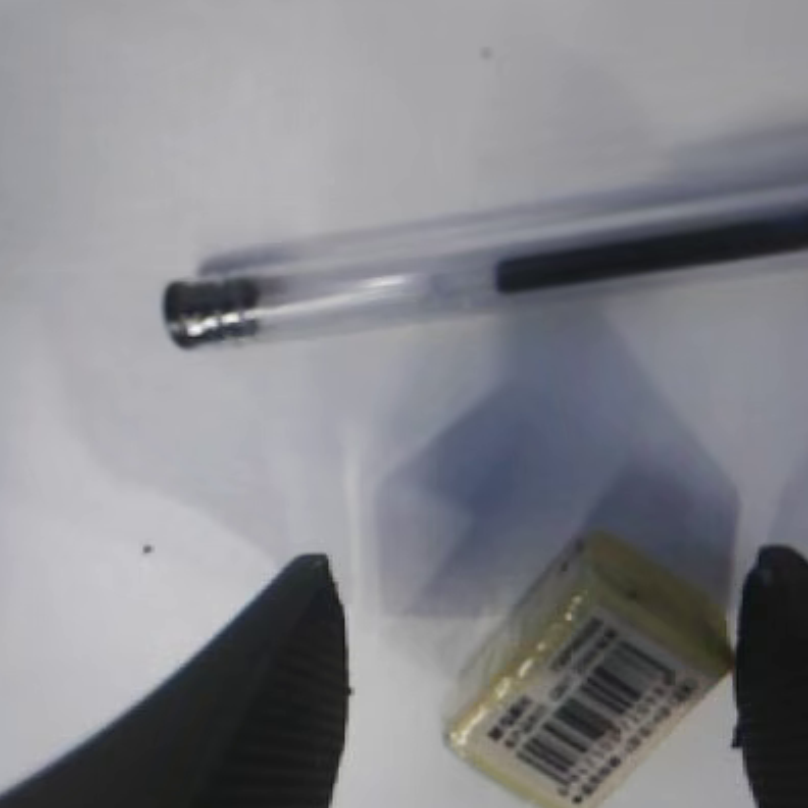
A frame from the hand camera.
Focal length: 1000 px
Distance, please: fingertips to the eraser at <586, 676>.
1.3 centimeters
